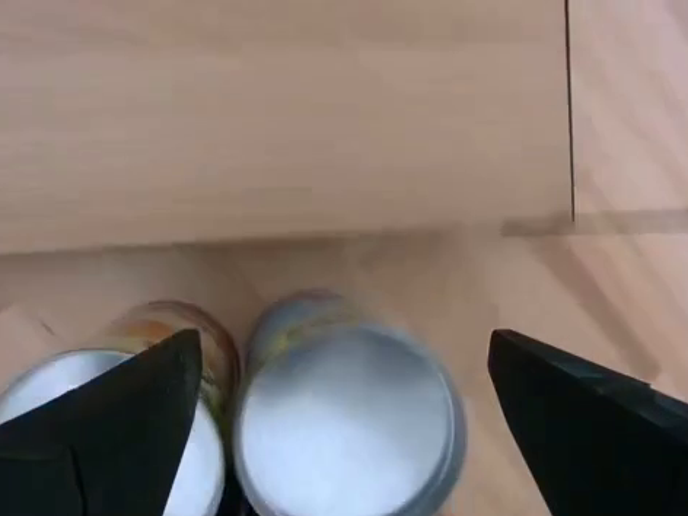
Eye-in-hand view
[request] What is the separation between the fingertips and the can at x=161, y=318, in cm?
[reply] 10.4 centimeters
